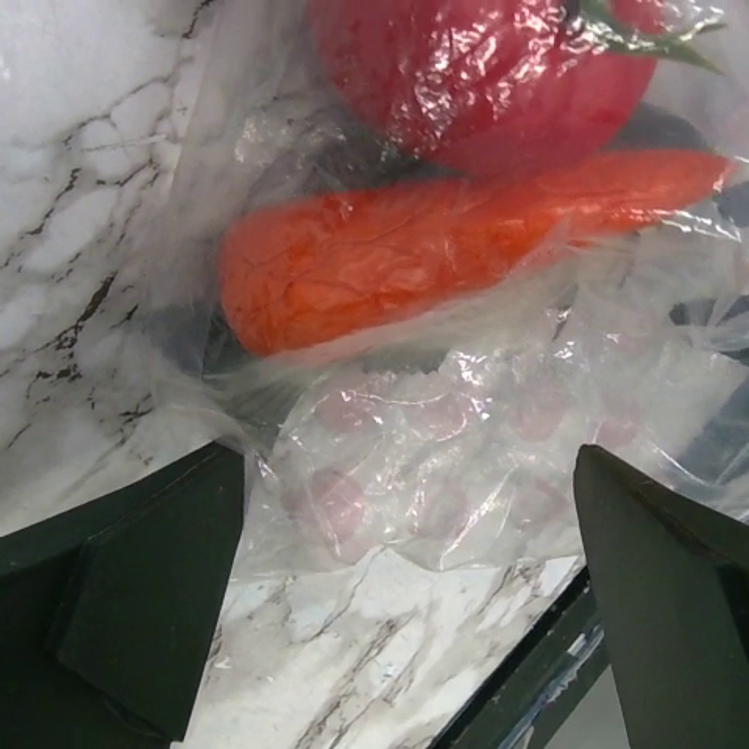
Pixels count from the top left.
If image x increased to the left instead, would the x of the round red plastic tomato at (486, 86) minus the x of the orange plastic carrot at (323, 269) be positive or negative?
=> negative
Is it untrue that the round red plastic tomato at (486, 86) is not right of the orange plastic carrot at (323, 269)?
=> yes
